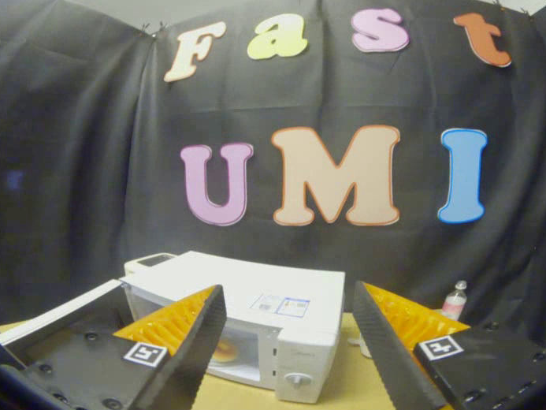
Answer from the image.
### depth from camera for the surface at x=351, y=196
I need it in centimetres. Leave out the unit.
66.6

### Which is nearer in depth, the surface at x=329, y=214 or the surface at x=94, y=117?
surface at x=329, y=214

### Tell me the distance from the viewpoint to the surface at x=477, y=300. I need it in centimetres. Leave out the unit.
58.3

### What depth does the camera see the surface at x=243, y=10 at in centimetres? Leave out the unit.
69.2

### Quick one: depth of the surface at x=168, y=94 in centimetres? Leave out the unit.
82.4

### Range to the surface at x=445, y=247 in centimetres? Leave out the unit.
60.1

